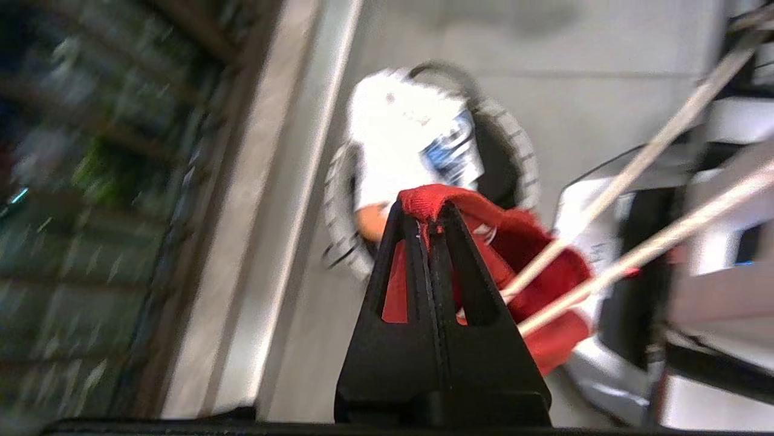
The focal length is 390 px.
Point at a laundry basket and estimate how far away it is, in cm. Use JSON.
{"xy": [509, 185], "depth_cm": 68.0}
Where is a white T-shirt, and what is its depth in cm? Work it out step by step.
Location: (412, 132)
Opposite edges: (354, 142), (473, 126)
Apparent size = √((473 - 354)² + (142 - 126)²) = 120 px
True size ≈ 21.7 cm
Depth = focal length · true size / apparent size = 390 · 21.7 / 120 = 70.5 cm
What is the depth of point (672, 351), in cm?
42.1
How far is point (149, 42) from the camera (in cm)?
75.6
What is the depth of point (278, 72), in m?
0.938
